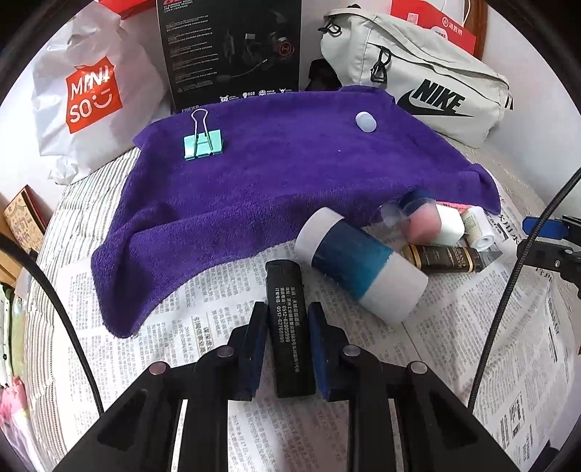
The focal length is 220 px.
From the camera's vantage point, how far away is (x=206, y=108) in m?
0.223

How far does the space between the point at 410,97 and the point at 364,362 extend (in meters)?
0.371

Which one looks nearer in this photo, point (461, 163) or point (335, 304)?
point (335, 304)

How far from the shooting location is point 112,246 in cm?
10.1

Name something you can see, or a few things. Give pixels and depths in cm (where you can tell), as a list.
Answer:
- blue-and-white bottle [356,269]: 10.9 cm
- newspaper [203,320]: 12.5 cm
- purple towel [291,174]: 18.9 cm
- Miniso bag [91,94]
- pale round cap [366,122]: 23.2 cm
- green binder clip [202,145]: 20.5 cm

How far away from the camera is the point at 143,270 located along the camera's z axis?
4.69 inches

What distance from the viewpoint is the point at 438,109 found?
0.794 ft

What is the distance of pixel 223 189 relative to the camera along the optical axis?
0.591 feet

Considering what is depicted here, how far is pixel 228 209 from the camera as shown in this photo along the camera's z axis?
0.398ft

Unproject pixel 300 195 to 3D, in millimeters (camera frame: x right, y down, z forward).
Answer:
(8, -33, 128)

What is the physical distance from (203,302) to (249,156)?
0.150 m

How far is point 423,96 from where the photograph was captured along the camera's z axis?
0.234 meters

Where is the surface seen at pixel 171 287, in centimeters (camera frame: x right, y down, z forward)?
(-7.7, 2.3, 13.4)

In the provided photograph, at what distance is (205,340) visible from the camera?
11.8cm

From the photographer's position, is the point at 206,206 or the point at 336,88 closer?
the point at 206,206

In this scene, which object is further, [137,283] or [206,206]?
[206,206]

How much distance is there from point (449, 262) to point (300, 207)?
118 millimetres

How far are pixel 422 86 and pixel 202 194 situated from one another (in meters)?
0.348
